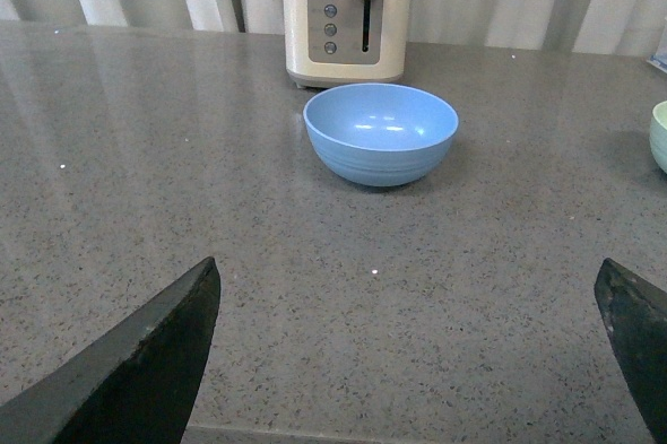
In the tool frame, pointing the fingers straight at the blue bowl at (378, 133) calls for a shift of 8 mm right and 116 mm down.
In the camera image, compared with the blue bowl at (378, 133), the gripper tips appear lower.
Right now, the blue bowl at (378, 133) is 355 mm from the gripper tips.
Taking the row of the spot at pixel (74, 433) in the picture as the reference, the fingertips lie above it.
